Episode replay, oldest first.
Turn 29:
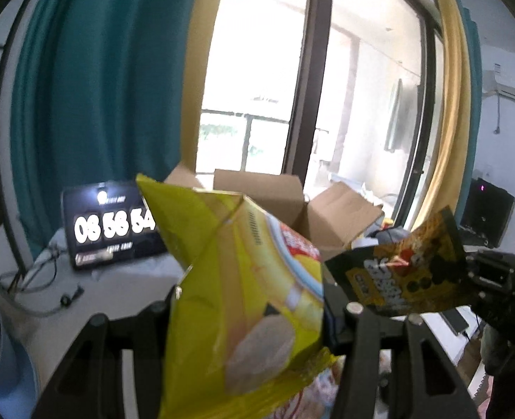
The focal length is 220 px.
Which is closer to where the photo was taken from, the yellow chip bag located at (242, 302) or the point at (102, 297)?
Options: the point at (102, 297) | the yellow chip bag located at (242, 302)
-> the yellow chip bag located at (242, 302)
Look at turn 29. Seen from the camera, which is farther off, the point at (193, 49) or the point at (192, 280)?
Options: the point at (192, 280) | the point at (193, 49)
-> the point at (193, 49)
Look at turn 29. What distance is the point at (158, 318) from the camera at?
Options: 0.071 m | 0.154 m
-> 0.071 m
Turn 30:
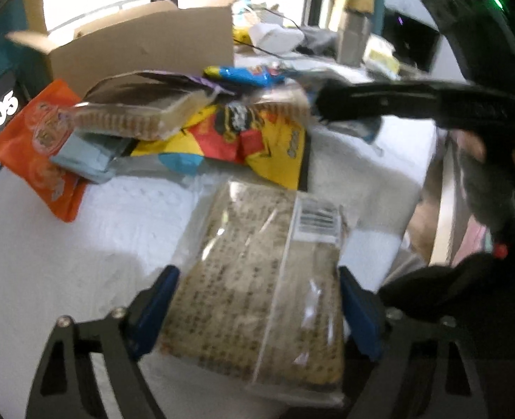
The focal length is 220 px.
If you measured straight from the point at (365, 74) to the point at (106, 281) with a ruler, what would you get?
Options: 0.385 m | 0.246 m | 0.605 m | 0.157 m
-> 0.605 m
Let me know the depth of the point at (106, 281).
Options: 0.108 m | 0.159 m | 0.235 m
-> 0.108 m
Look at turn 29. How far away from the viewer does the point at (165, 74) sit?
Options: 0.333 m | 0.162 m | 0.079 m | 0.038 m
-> 0.333 m
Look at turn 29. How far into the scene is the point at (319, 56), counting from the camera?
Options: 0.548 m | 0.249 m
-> 0.548 m
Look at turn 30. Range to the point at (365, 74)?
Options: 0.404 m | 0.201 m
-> 0.404 m
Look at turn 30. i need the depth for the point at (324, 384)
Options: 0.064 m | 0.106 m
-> 0.064 m
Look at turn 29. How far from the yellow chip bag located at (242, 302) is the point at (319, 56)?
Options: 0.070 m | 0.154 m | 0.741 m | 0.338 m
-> 0.741 m
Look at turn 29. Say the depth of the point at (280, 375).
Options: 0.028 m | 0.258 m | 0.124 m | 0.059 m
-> 0.059 m
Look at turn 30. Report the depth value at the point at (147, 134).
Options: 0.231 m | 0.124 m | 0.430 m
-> 0.124 m
